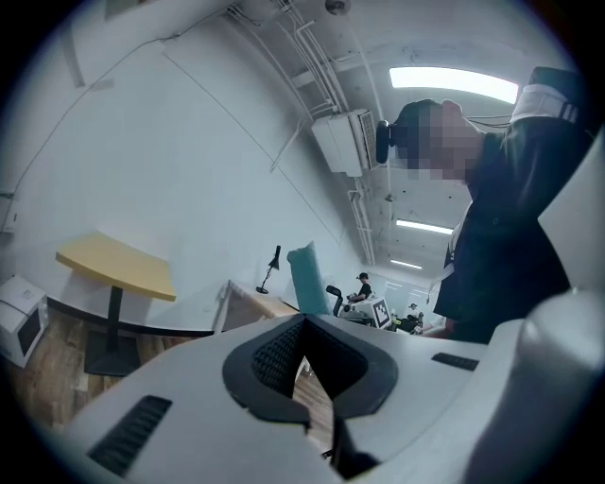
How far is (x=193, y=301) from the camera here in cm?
111.6

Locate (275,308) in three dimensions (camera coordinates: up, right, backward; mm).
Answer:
(-528, -211, -1064)

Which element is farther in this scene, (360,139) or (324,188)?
(324,188)

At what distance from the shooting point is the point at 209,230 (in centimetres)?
115.9

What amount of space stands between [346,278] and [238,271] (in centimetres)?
390.2

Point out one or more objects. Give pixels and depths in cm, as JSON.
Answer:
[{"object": "umbrella", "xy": [275, 258], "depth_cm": 148.3}]

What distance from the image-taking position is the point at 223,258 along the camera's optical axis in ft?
4.324

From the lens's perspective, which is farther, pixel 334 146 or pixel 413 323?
pixel 413 323

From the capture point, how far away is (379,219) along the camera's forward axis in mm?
4124

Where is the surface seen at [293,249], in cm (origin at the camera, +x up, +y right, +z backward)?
(-10.3, -12.9, -213.8)

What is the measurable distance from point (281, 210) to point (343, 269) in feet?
9.959

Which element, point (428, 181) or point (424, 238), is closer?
point (428, 181)

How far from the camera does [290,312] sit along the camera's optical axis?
1.119 meters

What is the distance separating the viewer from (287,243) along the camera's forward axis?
2.019 meters

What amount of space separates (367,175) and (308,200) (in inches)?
54.69

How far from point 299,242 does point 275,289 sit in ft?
2.624

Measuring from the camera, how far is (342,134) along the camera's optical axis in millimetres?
1527

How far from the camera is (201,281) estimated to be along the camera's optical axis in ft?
3.837
